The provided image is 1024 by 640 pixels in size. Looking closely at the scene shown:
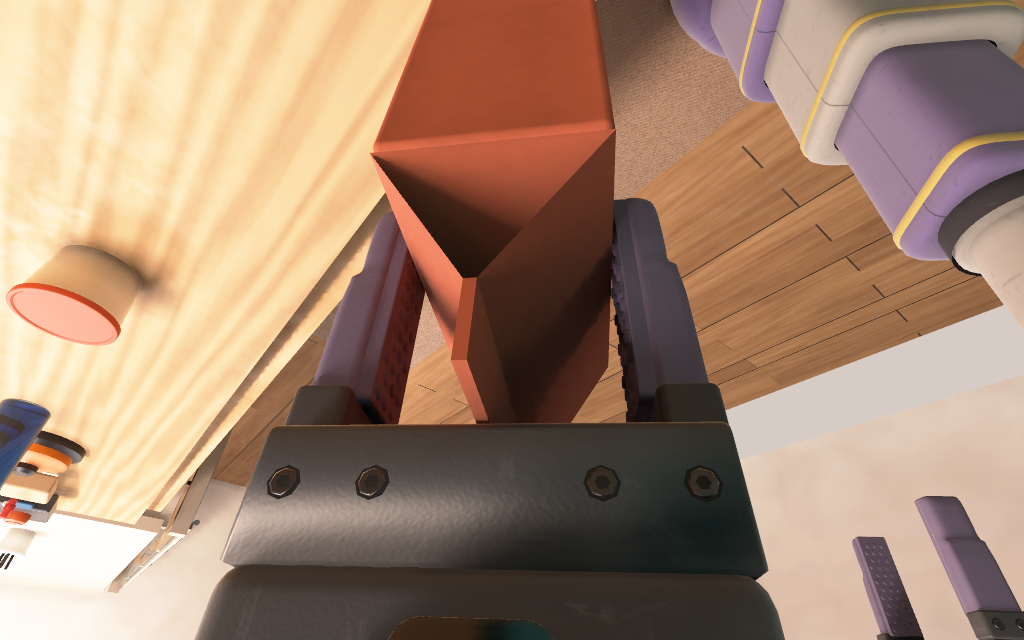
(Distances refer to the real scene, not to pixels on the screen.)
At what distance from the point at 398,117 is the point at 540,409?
70 millimetres

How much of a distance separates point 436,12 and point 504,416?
0.114 meters

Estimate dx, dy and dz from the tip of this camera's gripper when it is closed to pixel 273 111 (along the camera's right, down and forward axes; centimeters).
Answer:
(-24.7, -19.1, 37.7)

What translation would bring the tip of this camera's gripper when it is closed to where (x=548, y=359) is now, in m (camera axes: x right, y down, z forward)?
(0.007, 0.032, -0.023)

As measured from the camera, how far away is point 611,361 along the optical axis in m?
2.524

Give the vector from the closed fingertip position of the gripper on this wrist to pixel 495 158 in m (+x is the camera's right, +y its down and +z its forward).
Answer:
(-0.004, -0.006, -0.037)

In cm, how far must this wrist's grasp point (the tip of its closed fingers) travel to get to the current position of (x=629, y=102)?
148.8

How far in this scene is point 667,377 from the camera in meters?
0.085

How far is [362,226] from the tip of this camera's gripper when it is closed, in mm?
623

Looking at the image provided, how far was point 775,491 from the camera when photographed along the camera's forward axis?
123.31 inches

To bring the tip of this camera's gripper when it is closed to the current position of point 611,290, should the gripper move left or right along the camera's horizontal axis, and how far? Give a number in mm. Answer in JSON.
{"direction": "right", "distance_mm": 23}

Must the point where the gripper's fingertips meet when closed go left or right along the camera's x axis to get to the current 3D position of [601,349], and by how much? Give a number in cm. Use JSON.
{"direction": "right", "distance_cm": 2.4}

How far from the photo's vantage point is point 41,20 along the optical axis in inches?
17.58

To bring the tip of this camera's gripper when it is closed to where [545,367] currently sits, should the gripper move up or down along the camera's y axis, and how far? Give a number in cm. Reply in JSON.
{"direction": "down", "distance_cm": 3.4}

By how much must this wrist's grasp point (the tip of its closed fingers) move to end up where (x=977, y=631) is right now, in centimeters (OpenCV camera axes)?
(21.2, 16.6, 9.6)

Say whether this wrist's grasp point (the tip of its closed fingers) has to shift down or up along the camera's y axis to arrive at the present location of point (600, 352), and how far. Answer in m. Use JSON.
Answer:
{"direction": "down", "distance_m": 0.033}

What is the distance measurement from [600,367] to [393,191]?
0.079 meters

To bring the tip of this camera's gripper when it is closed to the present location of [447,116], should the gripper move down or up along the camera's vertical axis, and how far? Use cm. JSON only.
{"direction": "up", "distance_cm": 1.7}

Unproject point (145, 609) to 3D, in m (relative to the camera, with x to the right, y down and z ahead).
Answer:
(-2.672, 2.110, 3.574)

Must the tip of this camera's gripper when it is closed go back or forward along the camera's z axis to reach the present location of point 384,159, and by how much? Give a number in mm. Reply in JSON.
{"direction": "back", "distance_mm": 34}
